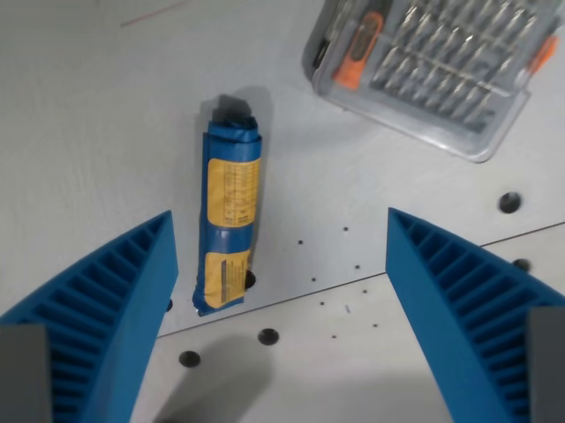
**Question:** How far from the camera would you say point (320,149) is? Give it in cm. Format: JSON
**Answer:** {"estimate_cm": 38}

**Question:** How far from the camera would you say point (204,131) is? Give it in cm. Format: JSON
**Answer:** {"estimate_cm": 37}

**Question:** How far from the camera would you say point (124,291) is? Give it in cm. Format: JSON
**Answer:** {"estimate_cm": 12}

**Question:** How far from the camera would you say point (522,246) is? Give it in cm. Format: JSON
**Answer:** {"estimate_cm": 42}

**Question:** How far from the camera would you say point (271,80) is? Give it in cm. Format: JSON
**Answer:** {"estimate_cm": 35}

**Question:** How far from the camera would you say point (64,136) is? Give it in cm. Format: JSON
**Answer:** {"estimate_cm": 37}

